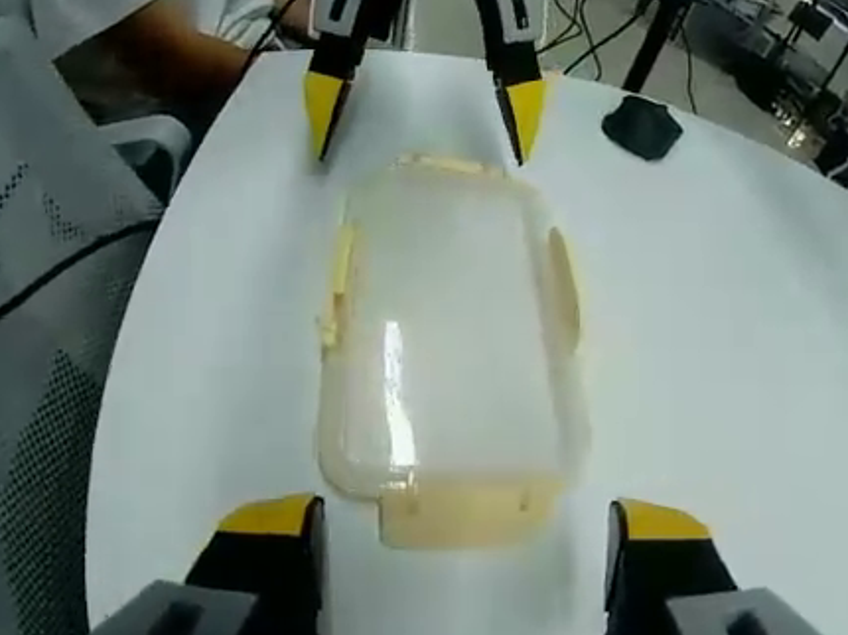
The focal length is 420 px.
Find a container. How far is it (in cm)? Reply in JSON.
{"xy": [446, 340], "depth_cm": 18.5}
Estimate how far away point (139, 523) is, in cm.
11.1
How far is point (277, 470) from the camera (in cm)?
13.9
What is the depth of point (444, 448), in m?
0.158
